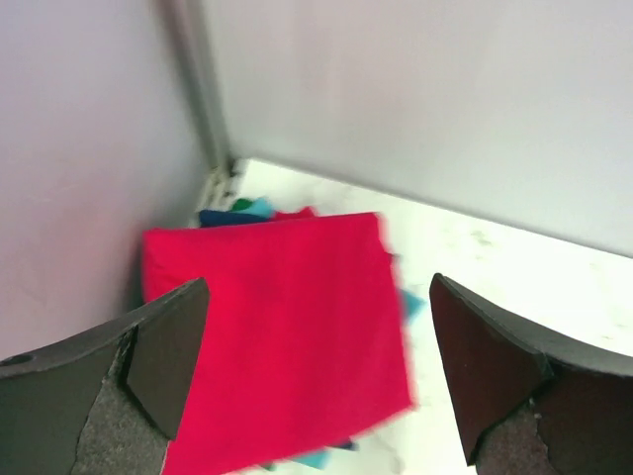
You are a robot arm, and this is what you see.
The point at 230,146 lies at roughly 492 millimetres from the camera.
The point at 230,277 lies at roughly 342 millimetres from the camera.
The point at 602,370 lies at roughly 63 millimetres from the camera.
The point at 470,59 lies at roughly 289 millimetres from the camera.
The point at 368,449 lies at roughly 409 millimetres from the camera.
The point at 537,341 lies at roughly 84 millimetres from the camera.
